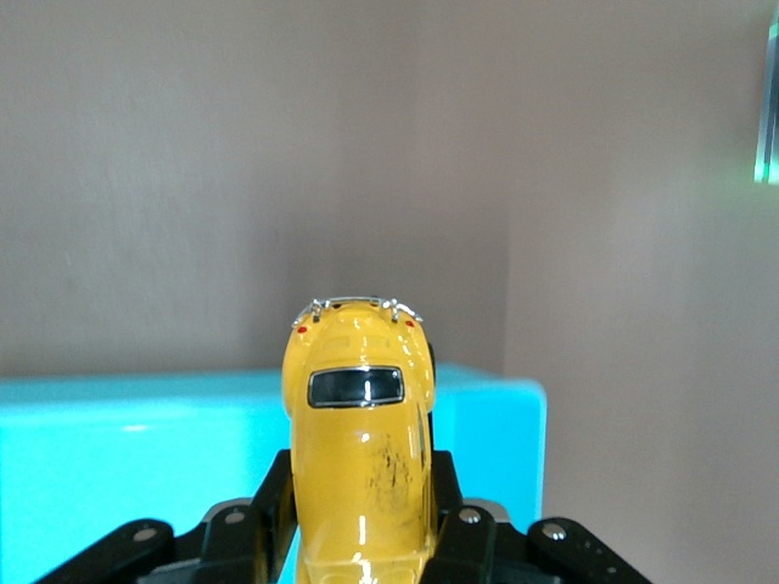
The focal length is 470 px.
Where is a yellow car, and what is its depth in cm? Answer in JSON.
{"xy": [358, 382], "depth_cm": 12.6}
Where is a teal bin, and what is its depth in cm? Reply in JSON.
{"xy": [101, 453], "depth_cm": 28.6}
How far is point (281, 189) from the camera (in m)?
0.312
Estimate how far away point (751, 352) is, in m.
0.454
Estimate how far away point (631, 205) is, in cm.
40.0
